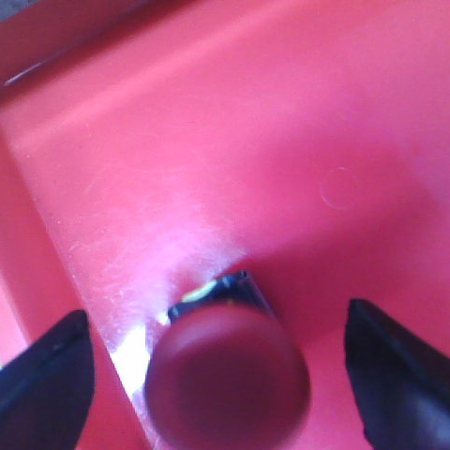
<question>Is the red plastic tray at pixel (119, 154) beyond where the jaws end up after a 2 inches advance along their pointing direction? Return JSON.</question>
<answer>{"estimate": true}</answer>
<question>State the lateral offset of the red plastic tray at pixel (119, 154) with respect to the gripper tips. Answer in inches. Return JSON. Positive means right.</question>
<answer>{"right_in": -1.7}</answer>
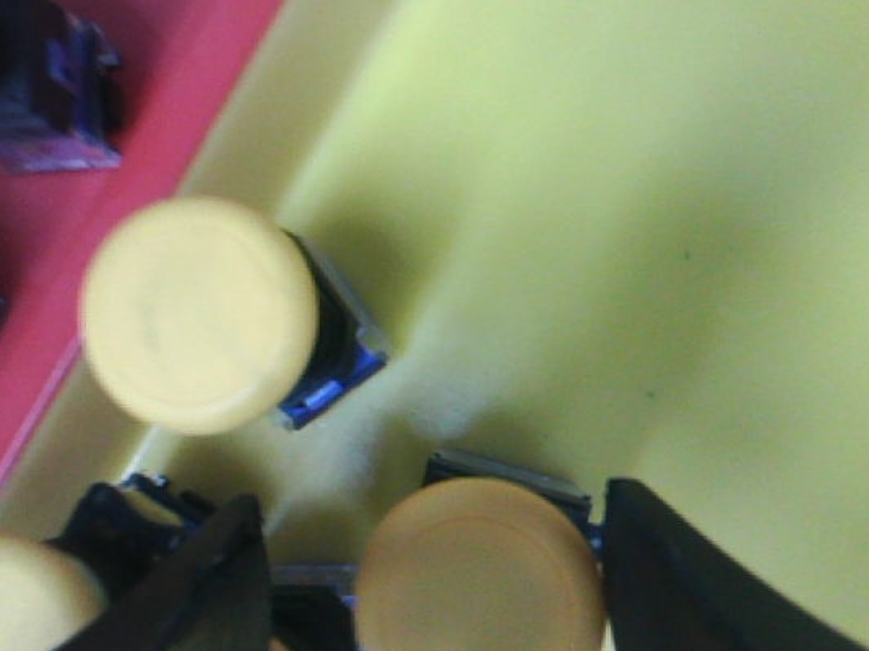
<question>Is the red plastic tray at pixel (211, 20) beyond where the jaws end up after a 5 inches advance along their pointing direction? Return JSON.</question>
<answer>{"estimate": false}</answer>
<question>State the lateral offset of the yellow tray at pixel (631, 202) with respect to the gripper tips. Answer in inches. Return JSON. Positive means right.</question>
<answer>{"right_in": 1.8}</answer>
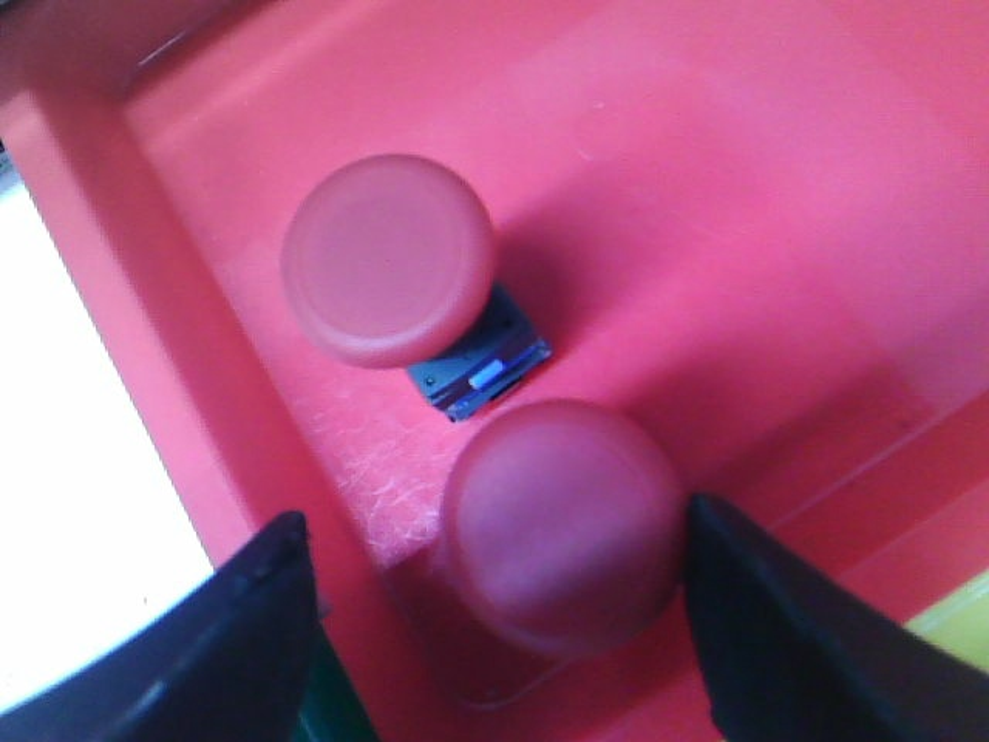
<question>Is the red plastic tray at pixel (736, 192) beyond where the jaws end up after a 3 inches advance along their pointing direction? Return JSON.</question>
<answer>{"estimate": true}</answer>
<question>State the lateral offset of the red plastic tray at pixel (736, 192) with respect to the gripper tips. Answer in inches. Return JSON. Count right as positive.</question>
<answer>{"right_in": 2.4}</answer>
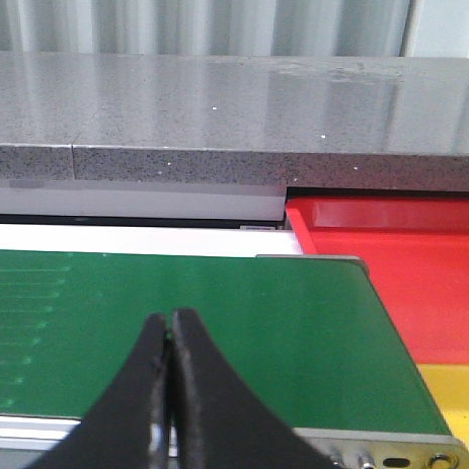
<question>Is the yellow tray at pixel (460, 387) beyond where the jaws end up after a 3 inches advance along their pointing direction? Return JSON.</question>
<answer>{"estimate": true}</answer>
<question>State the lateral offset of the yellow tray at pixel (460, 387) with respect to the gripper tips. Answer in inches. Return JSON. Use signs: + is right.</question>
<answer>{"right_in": 7.2}</answer>
